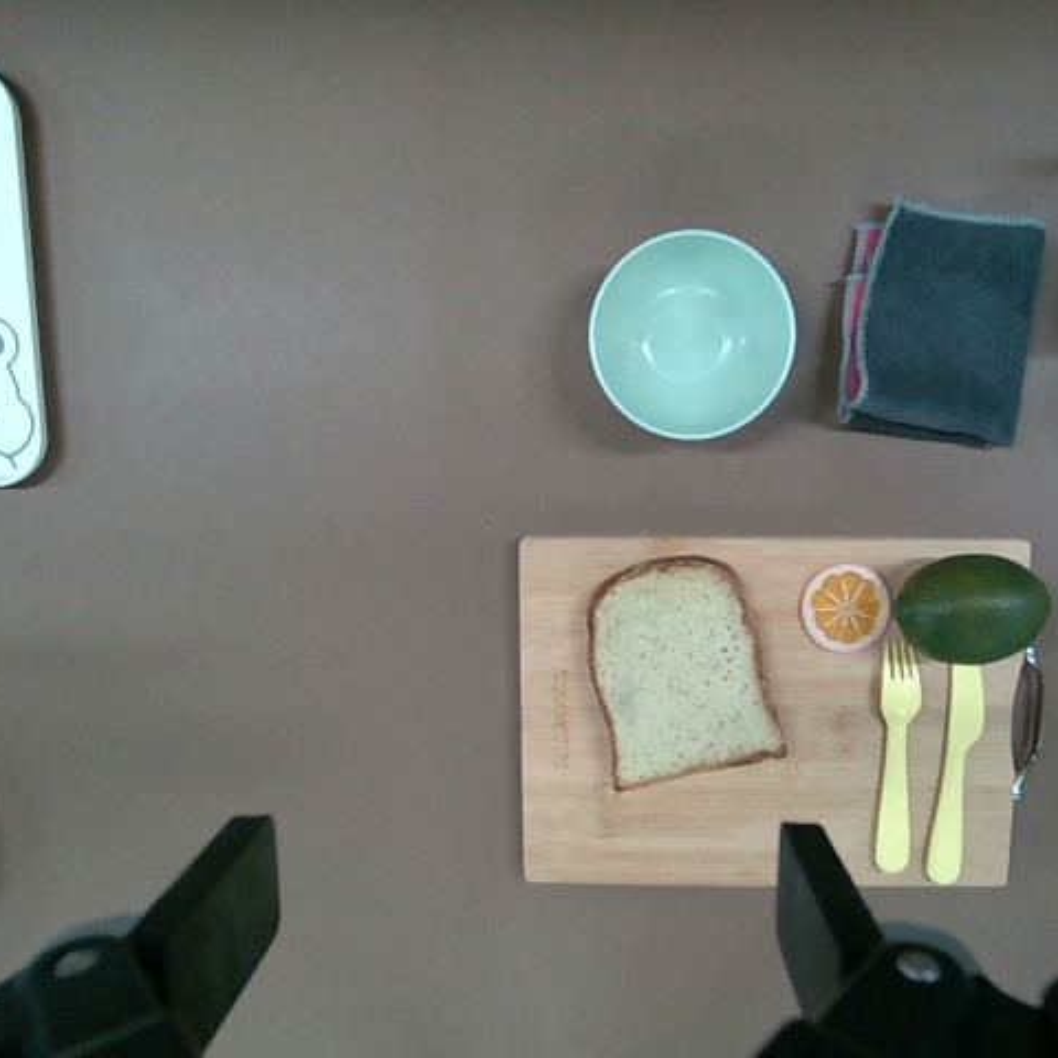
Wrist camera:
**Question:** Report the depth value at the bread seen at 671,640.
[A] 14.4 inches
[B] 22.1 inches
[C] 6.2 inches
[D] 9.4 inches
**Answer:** B

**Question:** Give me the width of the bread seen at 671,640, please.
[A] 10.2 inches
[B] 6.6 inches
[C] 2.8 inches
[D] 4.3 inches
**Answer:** D

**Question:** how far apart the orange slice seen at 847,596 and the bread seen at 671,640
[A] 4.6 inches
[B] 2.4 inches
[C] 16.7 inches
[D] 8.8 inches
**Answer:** A

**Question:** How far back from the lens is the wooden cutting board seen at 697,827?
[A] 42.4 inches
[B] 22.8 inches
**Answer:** B

